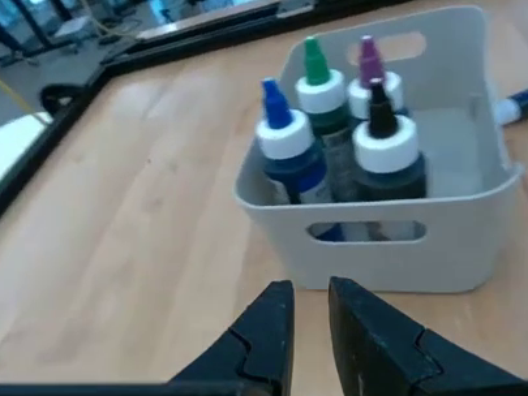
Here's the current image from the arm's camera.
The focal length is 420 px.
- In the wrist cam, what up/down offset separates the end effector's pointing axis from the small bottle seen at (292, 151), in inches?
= 0.5 up
